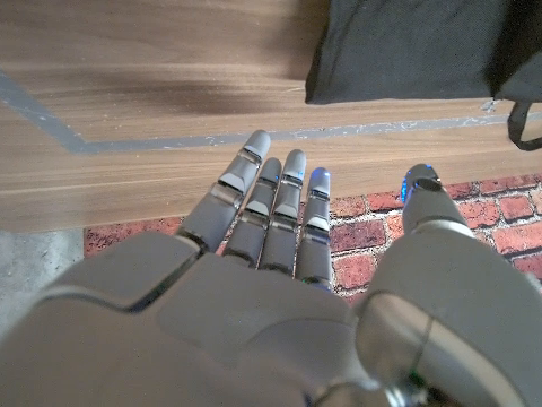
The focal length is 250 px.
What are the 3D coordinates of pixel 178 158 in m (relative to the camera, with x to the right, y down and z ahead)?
(-0.097, -0.044, 0.286)

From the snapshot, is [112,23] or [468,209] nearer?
[112,23]

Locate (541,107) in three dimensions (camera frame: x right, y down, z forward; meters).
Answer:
(0.328, -0.107, 0.271)

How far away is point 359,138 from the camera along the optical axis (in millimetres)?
291

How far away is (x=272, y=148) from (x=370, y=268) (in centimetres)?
34.9

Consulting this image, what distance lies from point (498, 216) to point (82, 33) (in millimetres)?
753

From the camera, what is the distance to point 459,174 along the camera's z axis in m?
0.482

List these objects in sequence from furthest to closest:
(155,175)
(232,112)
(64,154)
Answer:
1. (155,175)
2. (64,154)
3. (232,112)

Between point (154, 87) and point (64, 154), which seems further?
point (64, 154)

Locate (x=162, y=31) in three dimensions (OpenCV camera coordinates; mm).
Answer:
(-59, -88, 151)

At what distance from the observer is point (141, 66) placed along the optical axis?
17.1cm

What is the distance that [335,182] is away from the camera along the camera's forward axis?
427 mm

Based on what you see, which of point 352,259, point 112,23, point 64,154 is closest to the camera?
point 112,23

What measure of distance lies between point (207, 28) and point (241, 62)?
2.9 centimetres

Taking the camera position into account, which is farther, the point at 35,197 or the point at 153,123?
the point at 35,197

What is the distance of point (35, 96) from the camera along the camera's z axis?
18.8 cm

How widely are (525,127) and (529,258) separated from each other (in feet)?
1.216

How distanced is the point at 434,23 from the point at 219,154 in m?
0.216

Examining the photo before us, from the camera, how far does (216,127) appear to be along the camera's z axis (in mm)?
240

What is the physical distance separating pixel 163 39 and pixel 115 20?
0.022m

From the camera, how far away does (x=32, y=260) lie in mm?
474

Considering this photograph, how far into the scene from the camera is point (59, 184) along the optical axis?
12.21 inches

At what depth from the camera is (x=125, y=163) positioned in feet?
0.925
